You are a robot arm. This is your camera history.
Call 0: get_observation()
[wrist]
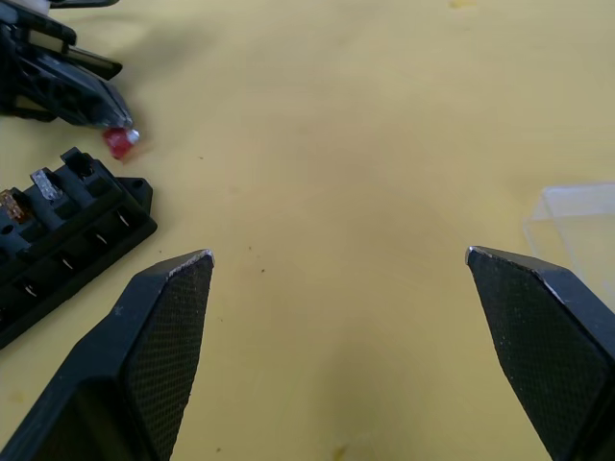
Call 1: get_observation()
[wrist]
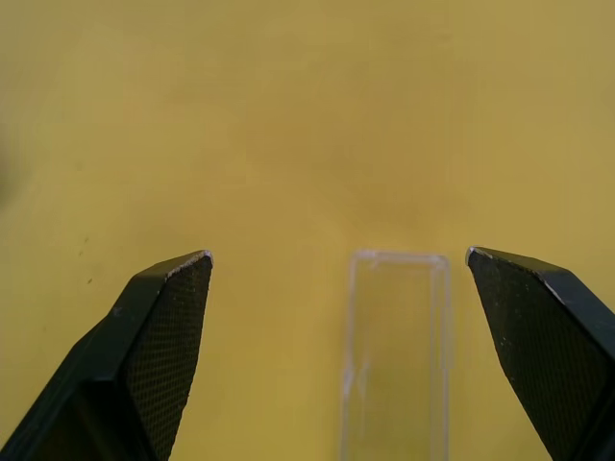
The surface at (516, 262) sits 8.2 cm from the camera.
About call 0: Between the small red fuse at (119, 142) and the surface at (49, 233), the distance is 7.8 cm.
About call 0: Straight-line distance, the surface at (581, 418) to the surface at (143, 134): 23.6 cm.
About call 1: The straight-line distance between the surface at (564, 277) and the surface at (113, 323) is 8.4 cm.
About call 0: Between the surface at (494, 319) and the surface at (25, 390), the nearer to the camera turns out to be the surface at (494, 319).
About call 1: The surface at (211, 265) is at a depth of 10.4 cm.
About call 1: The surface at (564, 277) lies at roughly 7.2 cm from the camera.
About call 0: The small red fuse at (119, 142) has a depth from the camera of 21.1 cm.
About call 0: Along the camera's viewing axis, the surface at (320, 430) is 12.2 cm out.
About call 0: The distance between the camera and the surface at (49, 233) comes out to 15.2 cm.
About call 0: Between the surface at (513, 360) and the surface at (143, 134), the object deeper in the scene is the surface at (143, 134).
